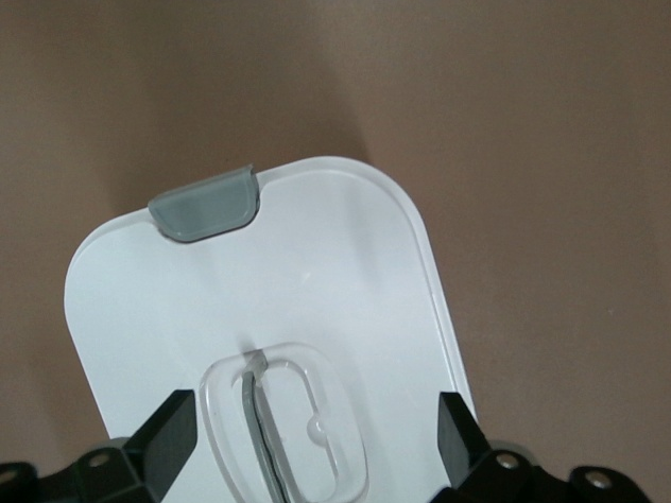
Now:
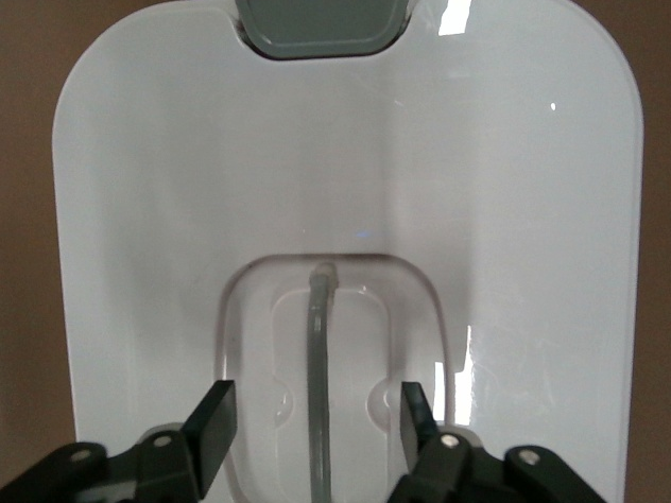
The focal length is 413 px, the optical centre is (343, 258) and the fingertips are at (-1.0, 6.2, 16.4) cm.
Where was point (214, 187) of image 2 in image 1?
[174, 326]
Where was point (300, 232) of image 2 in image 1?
[235, 341]
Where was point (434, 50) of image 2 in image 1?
[280, 217]
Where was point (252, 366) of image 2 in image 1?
[229, 426]
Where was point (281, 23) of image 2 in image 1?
[184, 222]
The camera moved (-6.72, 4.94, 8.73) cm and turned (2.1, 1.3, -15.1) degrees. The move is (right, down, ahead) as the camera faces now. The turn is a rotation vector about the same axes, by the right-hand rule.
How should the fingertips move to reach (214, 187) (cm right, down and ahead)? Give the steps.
Same point in image 1: (174, 326)
Lens distortion: small
With the camera's turn undone = (174, 326) rotated by (-2.1, -1.3, 15.1) degrees = (148, 294)
Disparity in y = 294 - 187 = 107 px
Pixels from centre = 294 - 258 = 36 px
Depth = (focal length * move down - pixels from centre * move ahead) / disparity = (413 * 4.94 - 36 * 8.73) / 107 = (2040.22 - 314.28) / 107 = 1725.94 / 107 = 16.1 cm
Right of the camera = (x - centre x) * depth / focal length = (214 - 343) * 16.1 / 413 = -5.0 cm
Down from the camera = (y - centre y) * depth / focal length = (187 - 258) * 16.1 / 413 = -2.8 cm
Offset = (right, down, depth) - fingertips = (-5.0, -2.8, 16.1) - (-1.0, 6.2, 16.4) = (-4.0, -9.0, -0.3) cm
Between the fingers? no
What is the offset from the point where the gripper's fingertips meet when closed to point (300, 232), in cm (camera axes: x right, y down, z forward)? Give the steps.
Same point in image 1: (235, 341)
Lens distortion: small
With the camera's turn undone = (235, 341) rotated by (-2.1, -1.3, 15.1) degrees = (204, 325)
Disparity in x = 204 - 300 = -96 px
Pixels from centre = 204 - 343 = -139 px
Depth = (focal length * move right - pixels from centre * move ahead) / disparity = (413 * (-6.72) - (-139) * 8.73) / (-96) = (-2775.36 - (-1213.47)) / (-96) = -1561.89 / (-96) = 16.3 cm
Right of the camera = (x - centre x) * depth / focal length = (300 - 343) * 16.3 / 413 = -1.7 cm
Down from the camera = (y - centre y) * depth / focal length = (232 - 258) * 16.3 / 413 = -1.0 cm
Offset = (right, down, depth) - fingertips = (-1.7, -1.0, 16.3) - (-1.0, 6.2, 16.4) = (-0.7, -7.2, -0.1) cm
Between the fingers? no
